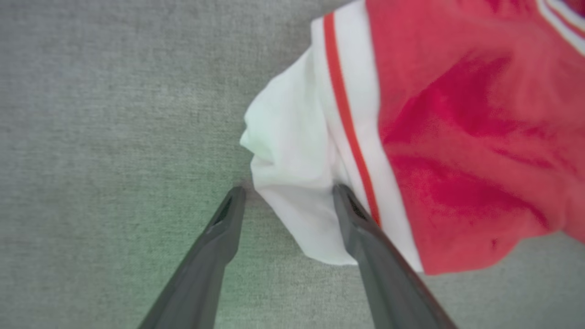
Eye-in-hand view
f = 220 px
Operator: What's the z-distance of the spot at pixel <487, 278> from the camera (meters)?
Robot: 0.128 meters.
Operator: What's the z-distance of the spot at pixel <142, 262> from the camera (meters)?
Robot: 0.096 meters.
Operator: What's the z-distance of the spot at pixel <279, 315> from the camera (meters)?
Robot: 0.112 meters.
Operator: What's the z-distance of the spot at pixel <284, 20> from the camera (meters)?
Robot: 0.094 meters.
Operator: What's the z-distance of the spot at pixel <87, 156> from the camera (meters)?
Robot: 0.088 meters.
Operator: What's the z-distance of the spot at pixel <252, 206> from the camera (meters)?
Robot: 0.099 meters.
